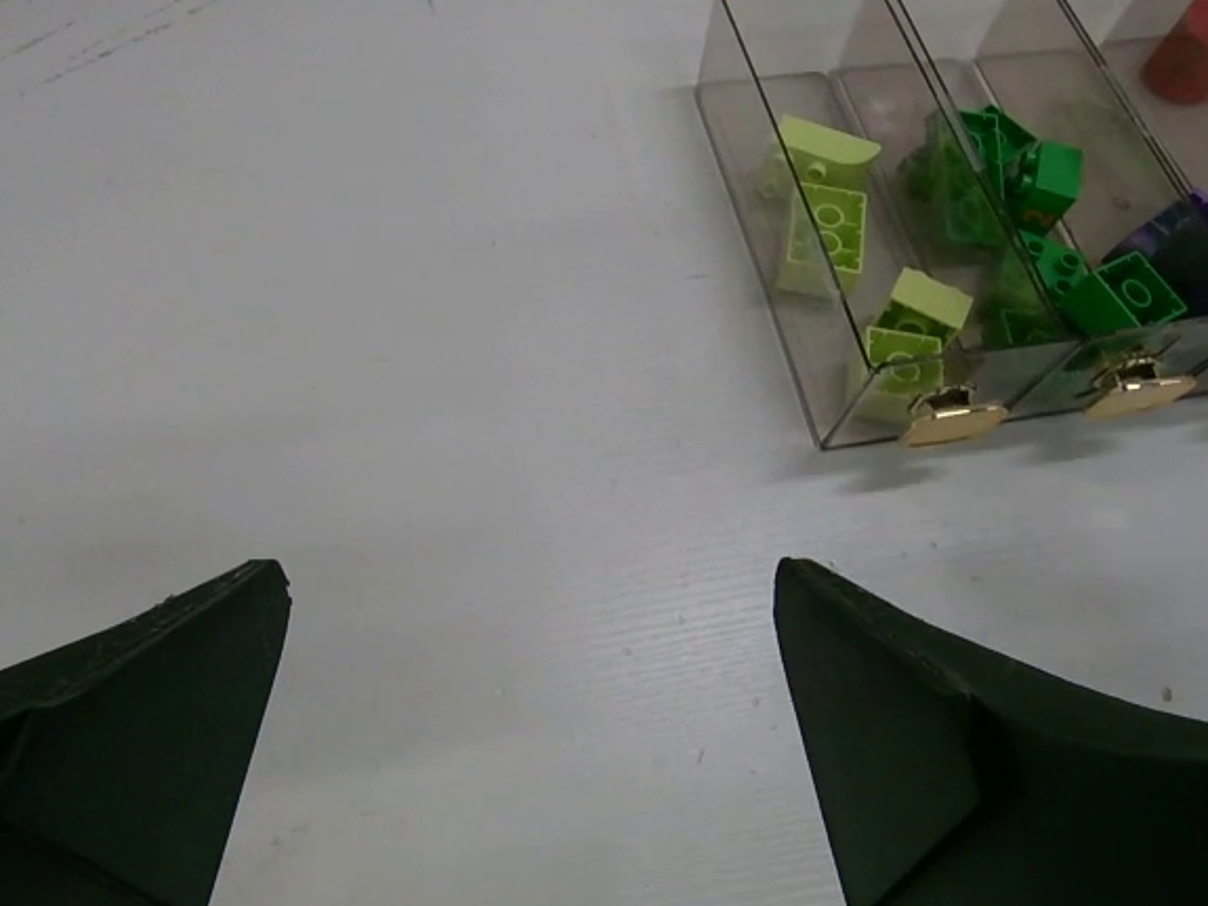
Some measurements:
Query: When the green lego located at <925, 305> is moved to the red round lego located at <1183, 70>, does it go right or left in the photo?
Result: right
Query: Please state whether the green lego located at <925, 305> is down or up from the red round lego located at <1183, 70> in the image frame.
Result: down
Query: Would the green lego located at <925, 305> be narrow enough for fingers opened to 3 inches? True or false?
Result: true
